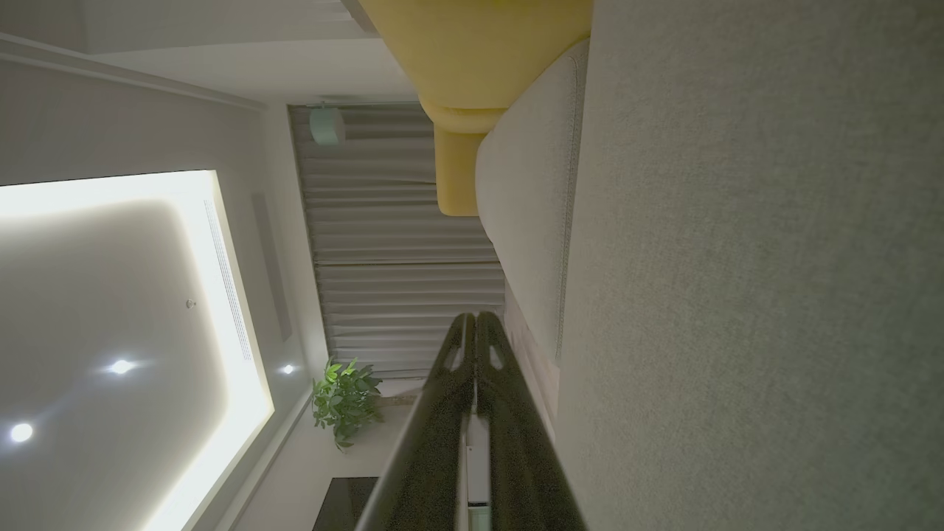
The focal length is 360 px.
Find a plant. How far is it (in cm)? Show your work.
Pixel: (345, 395)
Edge pixels: (316, 421), (373, 377)
Apparent span = √((373 − 316)² + (421 − 377)²) = 72 px
Real span ≈ 68.0 cm
Depth = focal length × real span / apparent span = 360 × 68.0 / 72 = 340.0 cm
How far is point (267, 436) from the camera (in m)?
3.369
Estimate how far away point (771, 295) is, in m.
0.138
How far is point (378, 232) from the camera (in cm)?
375.8
